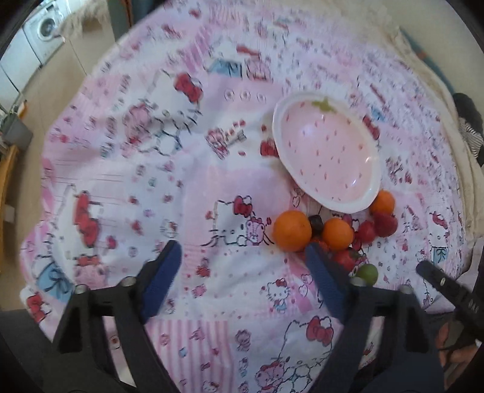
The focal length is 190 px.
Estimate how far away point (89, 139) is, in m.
0.163
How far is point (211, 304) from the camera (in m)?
0.162
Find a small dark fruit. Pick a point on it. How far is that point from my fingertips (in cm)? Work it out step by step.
Where the fingertips would meet: at (242, 242), depth ≈ 13.1 cm
Small dark fruit: at (316, 223), depth ≈ 20.3 cm
Forward = object depth - fingertip depth = 20.3 - 13.1 = 7.2 cm
Right of the fingertips ≈ 8.5 cm
Down from the fingertips ≈ 0.0 cm
Total distance = sqrt(forward^2 + right^2 + down^2) = sqrt(7.2^2 + 8.5^2 + 0.0^2) = 11.1 cm
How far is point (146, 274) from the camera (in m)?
0.071
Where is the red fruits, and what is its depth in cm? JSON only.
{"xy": [347, 257], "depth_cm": 17.8}
